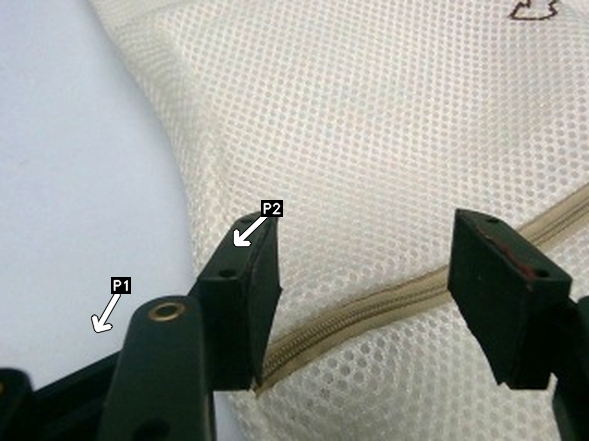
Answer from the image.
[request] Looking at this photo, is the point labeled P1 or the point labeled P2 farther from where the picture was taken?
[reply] The point labeled P1 is the more distant one.
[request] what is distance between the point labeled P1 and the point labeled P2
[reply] I'd say 8 cm.
